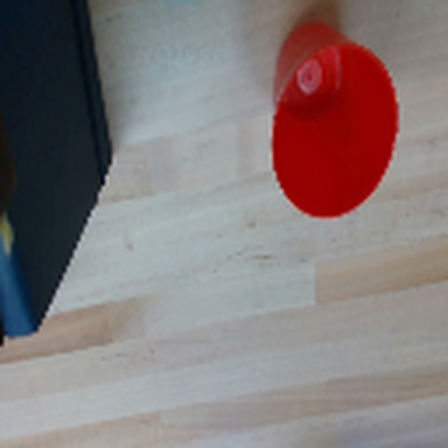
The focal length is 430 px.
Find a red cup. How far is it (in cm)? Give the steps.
Location: (337, 120)
Edges: (274, 119), (397, 119)
Apparent span = 397 - 274 = 123 px
Real span ~ 8.7 cm
Distance from the camera = focal length * real span / apparent span = 430 * 8.7 / 123 = 30.4 cm
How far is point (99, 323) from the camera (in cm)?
39.8
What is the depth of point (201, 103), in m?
0.33
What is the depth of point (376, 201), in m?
0.36
